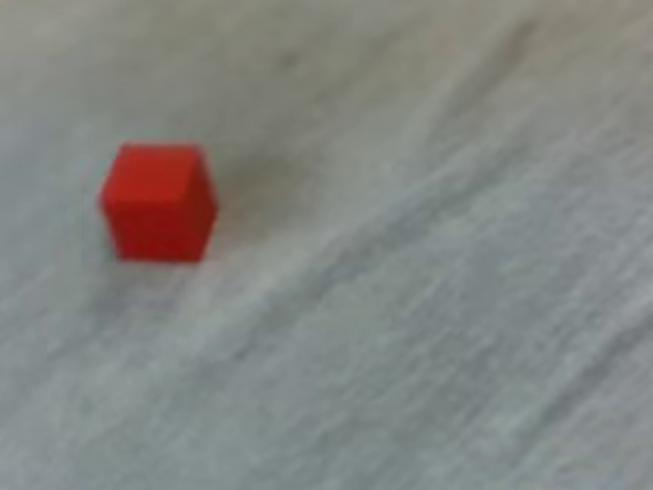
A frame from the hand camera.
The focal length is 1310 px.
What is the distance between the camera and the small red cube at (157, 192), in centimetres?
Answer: 55.9 centimetres
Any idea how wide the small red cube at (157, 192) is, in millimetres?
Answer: 51 millimetres
